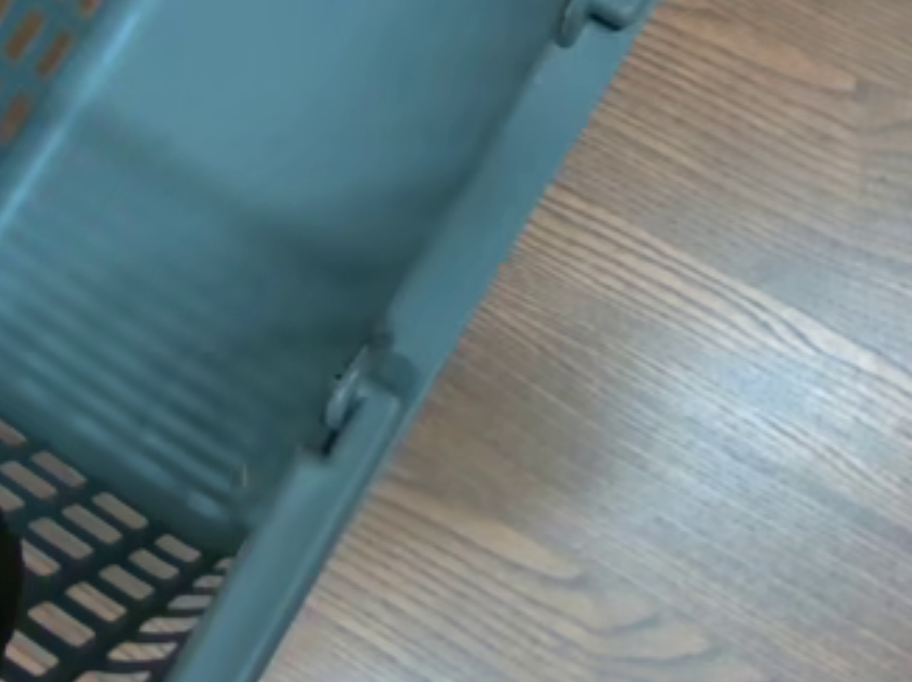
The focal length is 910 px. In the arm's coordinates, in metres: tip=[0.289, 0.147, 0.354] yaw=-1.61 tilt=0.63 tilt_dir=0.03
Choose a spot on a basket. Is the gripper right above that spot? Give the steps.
Basket: pixel (121, 18)
Where the gripper would land: (535, 425)
Error right in the image ≈ -0.215 m
Error up in the image ≈ 0.205 m
Image right, in the arm's axes = (cos(yaw), sin(yaw)) = (cos(-1.61), sin(-1.61)) = (-0.039, -0.999)
Image up, in the arm's axes = (-sin(yaw), cos(yaw)) = (0.999, -0.039)
Move = error right × image right + error up × image up = -0.215 × (-0.039, -0.999) + 0.205 × (0.999, -0.039) = (0.213, 0.207) m
Target = tip + move = (0.289, 0.147) + (0.213, 0.207) = (0.502, 0.354) m
Distance to move = √(0.213² + 0.207²) = 0.297 m
Lined up (within 0.02 m)? 0.297 ≥ 0.02, so no
